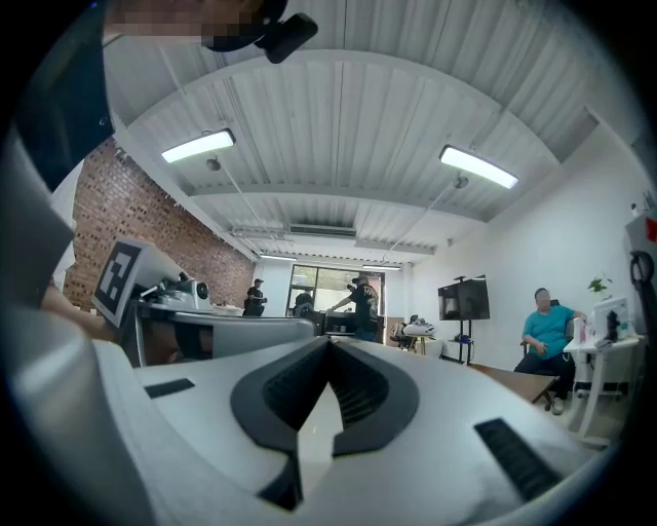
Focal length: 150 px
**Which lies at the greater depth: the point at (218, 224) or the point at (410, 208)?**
I'd go with the point at (218, 224).

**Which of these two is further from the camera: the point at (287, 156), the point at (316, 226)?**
It's the point at (316, 226).

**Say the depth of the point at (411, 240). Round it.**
The depth is 3.8 meters.

